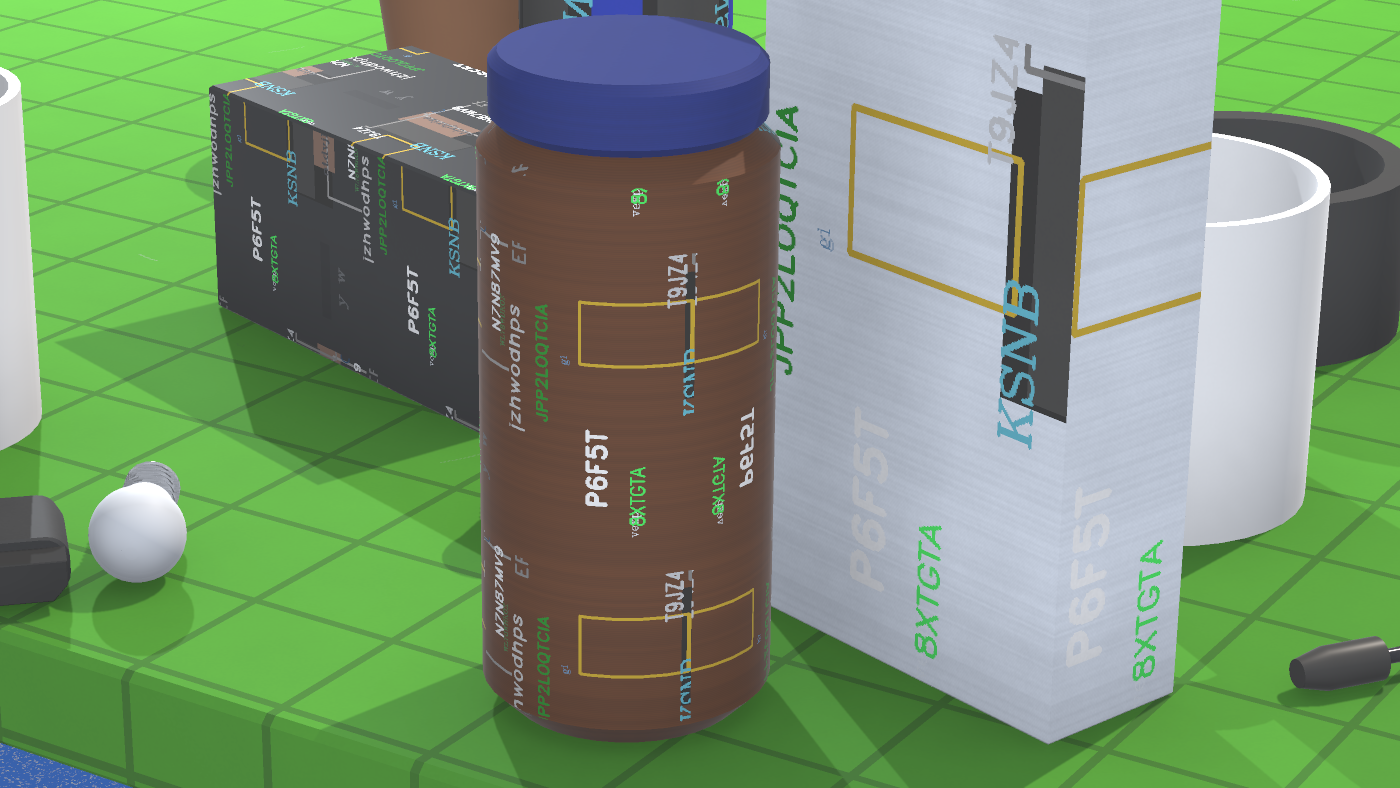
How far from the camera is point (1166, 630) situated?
724 millimetres

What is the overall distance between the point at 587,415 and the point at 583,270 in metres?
0.03

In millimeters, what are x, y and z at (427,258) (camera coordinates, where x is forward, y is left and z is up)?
(870, 72, 36)

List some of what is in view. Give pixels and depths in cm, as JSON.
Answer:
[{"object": "bulb", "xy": [140, 525], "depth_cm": 76.9}]

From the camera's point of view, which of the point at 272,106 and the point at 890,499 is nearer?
the point at 890,499

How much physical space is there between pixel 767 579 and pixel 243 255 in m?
0.28

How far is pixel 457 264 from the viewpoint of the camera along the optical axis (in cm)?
86.0

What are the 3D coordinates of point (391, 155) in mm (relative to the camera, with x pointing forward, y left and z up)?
(876, 82, 63)

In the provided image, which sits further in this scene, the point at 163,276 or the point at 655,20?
the point at 163,276

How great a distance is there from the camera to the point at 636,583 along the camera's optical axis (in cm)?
68.8

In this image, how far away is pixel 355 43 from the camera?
123.0 cm

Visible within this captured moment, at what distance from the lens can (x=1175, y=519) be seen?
715 mm

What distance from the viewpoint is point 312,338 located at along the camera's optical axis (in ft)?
3.03

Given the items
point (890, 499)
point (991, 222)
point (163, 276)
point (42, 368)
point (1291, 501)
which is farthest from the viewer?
point (163, 276)

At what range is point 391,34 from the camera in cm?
108.0

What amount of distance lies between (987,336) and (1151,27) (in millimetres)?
75

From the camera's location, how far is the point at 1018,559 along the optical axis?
70.2 centimetres

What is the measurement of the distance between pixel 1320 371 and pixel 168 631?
34.3cm
